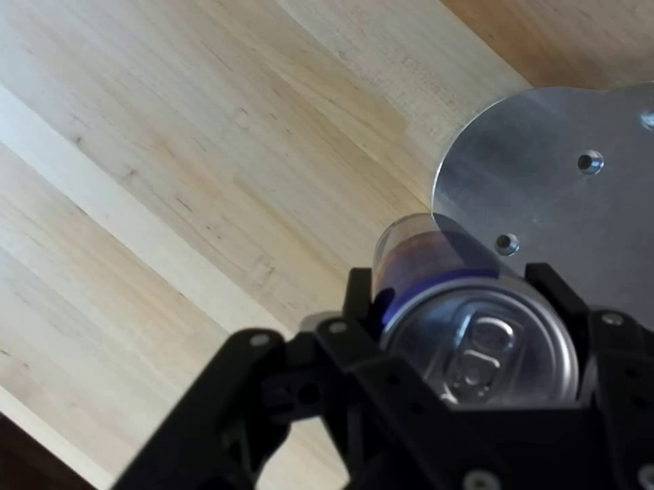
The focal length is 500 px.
Q1. The pull-tab lid at (482, 361) — depth (inches)? Just the number.
A1. 5.3

Q2. How far away does the spot at pixel (226, 329) sit from the point where this was shot (inches)? Just the number.
A2. 14.9

Q3. what is distance between the pull-tab lid at (482, 361) and the spot at pixel (226, 329)
(Unit: inches) Just the number.
A3. 10.8

Q4. How far would I have to move to get from the spot at pixel (544, 155) to the spot at pixel (251, 116) in a straight line (inches)? Just the number.
A4. 7.6

Q5. What is the distance between the camera and the spot at pixel (30, 260) (inches)? Just the number.
A5. 15.5

Q6. What's the distance between the spot at pixel (65, 388) and the spot at pixel (106, 230) (inches)? Just the number.
A6. 5.5

